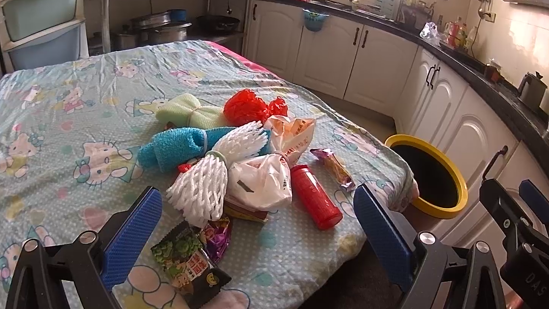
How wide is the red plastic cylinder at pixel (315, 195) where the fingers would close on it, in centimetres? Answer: ~3.0 centimetres
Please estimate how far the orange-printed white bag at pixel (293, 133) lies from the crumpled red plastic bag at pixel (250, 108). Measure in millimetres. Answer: ~73 millimetres
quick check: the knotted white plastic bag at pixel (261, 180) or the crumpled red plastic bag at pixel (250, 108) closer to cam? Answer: the knotted white plastic bag
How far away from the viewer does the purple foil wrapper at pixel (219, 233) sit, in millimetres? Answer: ~214 millimetres
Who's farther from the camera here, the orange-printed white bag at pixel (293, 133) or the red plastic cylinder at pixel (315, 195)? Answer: the orange-printed white bag
